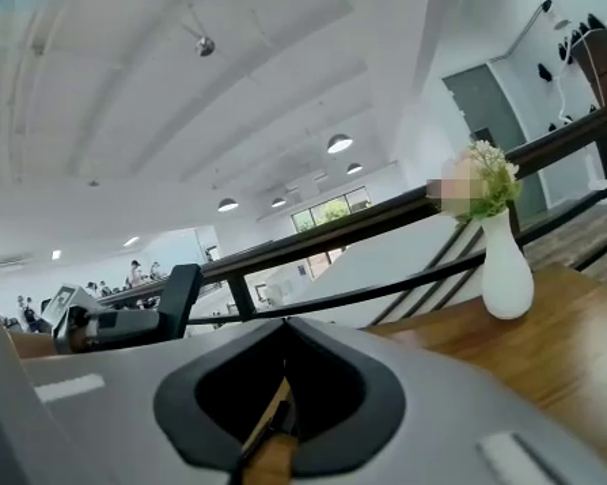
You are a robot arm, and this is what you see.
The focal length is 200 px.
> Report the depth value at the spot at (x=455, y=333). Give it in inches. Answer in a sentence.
The spot at (x=455, y=333) sits about 14.8 inches away.
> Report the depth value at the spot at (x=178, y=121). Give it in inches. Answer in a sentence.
The spot at (x=178, y=121) sits about 121.6 inches away.
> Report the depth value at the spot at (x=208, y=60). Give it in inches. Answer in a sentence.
The spot at (x=208, y=60) sits about 85.5 inches away.
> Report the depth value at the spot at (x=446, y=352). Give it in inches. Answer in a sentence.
The spot at (x=446, y=352) sits about 13.5 inches away.
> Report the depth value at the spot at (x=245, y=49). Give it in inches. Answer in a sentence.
The spot at (x=245, y=49) sits about 88.1 inches away.
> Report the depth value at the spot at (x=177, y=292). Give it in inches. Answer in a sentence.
The spot at (x=177, y=292) sits about 8.3 inches away.
